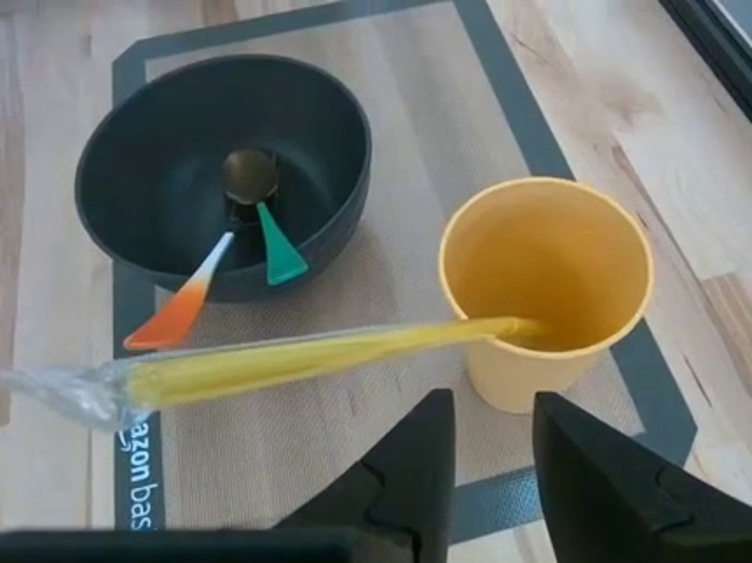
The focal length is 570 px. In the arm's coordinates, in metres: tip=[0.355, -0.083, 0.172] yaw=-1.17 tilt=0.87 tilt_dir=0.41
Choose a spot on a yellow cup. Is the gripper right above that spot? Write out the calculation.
Yellow cup: at (545, 278)
Spot straight below the gripper: (472, 545)
Gap right in the picture ~ 0.037 m
Gap up in the picture ~ 0.116 m
Picture right, in the arm's axes = (cos(yaw), sin(yaw)) = (cos(-1.17), sin(-1.17)) = (0.390, -0.921)
Picture up, in the arm's axes = (-sin(yaw), cos(yaw)) = (0.921, 0.390)
Move = gap right * picture right + gap up * picture up = 0.037 * (0.390, -0.921) + 0.116 * (0.921, 0.390) = (0.121, 0.011) m
New position = tip + move = (0.355, -0.083) + (0.121, 0.011) = (0.476, -0.072) m
Distance to move = sqrt(0.121**2 + 0.011**2) = 0.121 m
Lined up (within 0.02 m)? 0.121 >= 0.02, so no
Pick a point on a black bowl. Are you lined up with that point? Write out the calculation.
Black bowl: at (222, 175)
Spot straight below the gripper: (472, 545)
Gap right in the picture ~ -0.144 m
Gap up in the picture ~ 0.201 m
Picture right, in the arm's axes = (cos(yaw), sin(yaw)) = (cos(-1.17), sin(-1.17)) = (0.390, -0.921)
Picture up, in the arm's axes = (-sin(yaw), cos(yaw)) = (0.921, 0.390)
Move = gap right * picture right + gap up * picture up = -0.144 * (0.390, -0.921) + 0.201 * (0.921, 0.390) = (0.129, 0.211) m
New position = tip + move = (0.355, -0.083) + (0.129, 0.211) = (0.484, 0.128) m
Distance to move = sqrt(0.129**2 + 0.211**2) = 0.247 m
Lined up (within 0.02 m)? 0.247 >= 0.02, so no
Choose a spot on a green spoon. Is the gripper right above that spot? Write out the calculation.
Green spoon: at (281, 257)
Spot straight below the gripper: (472, 545)
Gap right in the picture ~ -0.081 m
Gap up in the picture ~ 0.105 m
Picture right, in the arm's axes = (cos(yaw), sin(yaw)) = (cos(-1.17), sin(-1.17)) = (0.390, -0.921)
Picture up, in the arm's axes = (-sin(yaw), cos(yaw)) = (0.921, 0.390)
Move = gap right * picture right + gap up * picture up = -0.081 * (0.390, -0.921) + 0.105 * (0.921, 0.390) = (0.065, 0.116) m
New position = tip + move = (0.355, -0.083) + (0.065, 0.116) = (0.420, 0.033) m
Distance to move = sqrt(0.065**2 + 0.116**2) = 0.133 m
Lined up (within 0.02 m)? 0.133 >= 0.02, so no
